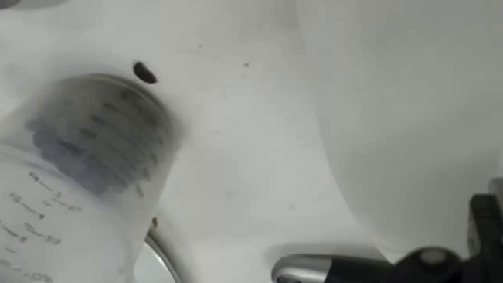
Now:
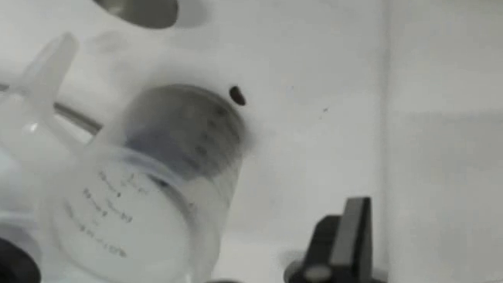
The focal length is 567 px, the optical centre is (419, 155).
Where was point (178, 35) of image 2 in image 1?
[54, 17]
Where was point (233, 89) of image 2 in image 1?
[137, 66]
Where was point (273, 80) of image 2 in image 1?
[175, 44]
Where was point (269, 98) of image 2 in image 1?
[178, 66]
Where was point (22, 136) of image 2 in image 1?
out of view
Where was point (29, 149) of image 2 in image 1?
out of view
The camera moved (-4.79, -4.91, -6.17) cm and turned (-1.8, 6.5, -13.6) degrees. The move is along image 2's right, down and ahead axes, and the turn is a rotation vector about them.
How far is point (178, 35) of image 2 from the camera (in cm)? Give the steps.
Match in image 1: (54, 17)
Lens distortion: small
Without the rotation = (54, 17) rotated by (1.8, -6.5, 13.6) degrees = (2, -112)
Disparity in x = 2 - 178 = -176 px
Pixels from centre = 2 - 419 = -417 px
Depth = (focal length * move right - pixels from centre * move ahead) / disparity = (567 * (-4.79) - (-417) * (-6.17)) / (-176) = (-2715.93 - 2572.89) / (-176) = -5288.82 / (-176) = 30.1 cm
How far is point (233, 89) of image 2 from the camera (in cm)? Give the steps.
Match in image 1: (137, 66)
Lens distortion: small
Without the rotation = (137, 66) rotated by (1.8, -6.5, 13.6) degrees = (84, -35)
Disparity in x = 84 - 233 = -149 px
Pixels from centre = 84 - 419 = -335 px
Depth = (focal length * move right - pixels from centre * move ahead) / disparity = (567 * (-4.79) - (-335) * (-6.17)) / (-149) = (-2715.93 - 2066.95) / (-149) = -4782.88 / (-149) = 32.1 cm
